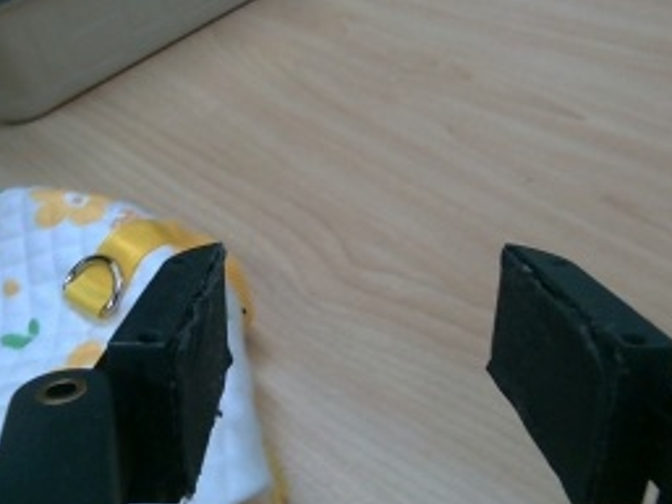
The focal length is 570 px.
[request] Estimate the true distance between the spot at (x=215, y=204) and the spot at (x=592, y=129). Answer in a sentence.
[reply] They're about 20.6 centimeters apart.
[request] What's the length of the vector from the spot at (x=32, y=45) to the spot at (x=126, y=244)? Tell me briefly.
[reply] Best guess: 20.8 centimeters.
[request] Please tell me the depth of the spot at (x=215, y=204) as seen from the camera. Tell me briefly.
[reply] Maybe 29.1 centimeters.
[request] how far is the spot at (x=299, y=74) from the spot at (x=440, y=142) in real life
Tell me briefly.
[reply] ~11.1 centimeters
[request] Which one is deeper in the image, the spot at (x=126, y=244) or the spot at (x=592, y=129)? Answer in a sentence.
[reply] The spot at (x=592, y=129) is further.
[request] Please tell me whether the spot at (x=166, y=426) or the spot at (x=440, y=142) is farther from the camera. Answer in a sentence.
[reply] My answer is the spot at (x=440, y=142).
[request] At what distance from the camera does the spot at (x=299, y=74) appear? Tell me briefly.
[reply] Close to 36.6 centimeters.
[request] Could you estimate how far the spot at (x=32, y=45) is from the camera? Tell me briefly.
[reply] 32.2 centimeters from the camera.
